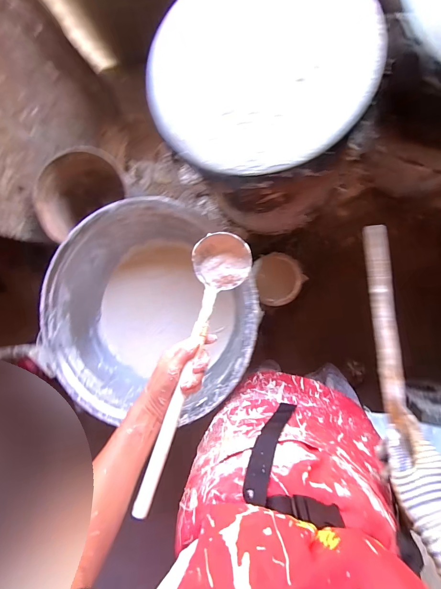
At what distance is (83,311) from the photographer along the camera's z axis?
88.6 centimetres

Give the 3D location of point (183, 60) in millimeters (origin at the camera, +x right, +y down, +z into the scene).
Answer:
(-66, -423, 565)

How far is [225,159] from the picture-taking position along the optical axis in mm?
533

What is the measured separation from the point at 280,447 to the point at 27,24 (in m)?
1.454

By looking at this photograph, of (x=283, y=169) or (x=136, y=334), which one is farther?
(x=136, y=334)

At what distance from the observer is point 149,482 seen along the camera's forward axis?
1.389ft

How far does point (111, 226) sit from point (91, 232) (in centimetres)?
4.9

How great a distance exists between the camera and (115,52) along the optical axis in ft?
4.958

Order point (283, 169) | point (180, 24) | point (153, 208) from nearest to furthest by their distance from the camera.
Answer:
point (283, 169) < point (180, 24) < point (153, 208)

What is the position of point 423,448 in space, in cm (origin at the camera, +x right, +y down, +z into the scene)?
(26.0, 19.8, 40.2)

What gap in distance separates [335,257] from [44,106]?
1.230 meters

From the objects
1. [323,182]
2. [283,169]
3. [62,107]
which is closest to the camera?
[283,169]

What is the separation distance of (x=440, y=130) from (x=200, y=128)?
0.462m

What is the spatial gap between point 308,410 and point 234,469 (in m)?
0.233

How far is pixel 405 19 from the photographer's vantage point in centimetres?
50.2

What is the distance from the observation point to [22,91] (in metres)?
1.030

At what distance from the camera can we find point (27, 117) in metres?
1.053

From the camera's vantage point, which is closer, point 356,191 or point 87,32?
point 356,191

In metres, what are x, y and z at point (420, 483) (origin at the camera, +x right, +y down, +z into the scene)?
(0.246, 0.232, 0.384)

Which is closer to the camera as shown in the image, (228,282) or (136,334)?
(228,282)

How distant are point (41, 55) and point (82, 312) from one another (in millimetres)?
946

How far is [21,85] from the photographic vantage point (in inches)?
40.36

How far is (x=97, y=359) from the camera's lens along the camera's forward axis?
86.3 centimetres
